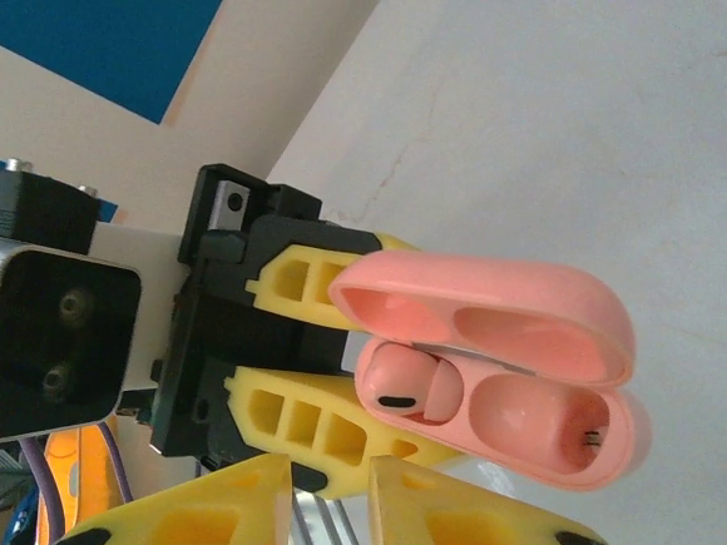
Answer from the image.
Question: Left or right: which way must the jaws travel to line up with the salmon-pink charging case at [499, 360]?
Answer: right

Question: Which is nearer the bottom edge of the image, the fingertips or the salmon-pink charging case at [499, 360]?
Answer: the fingertips

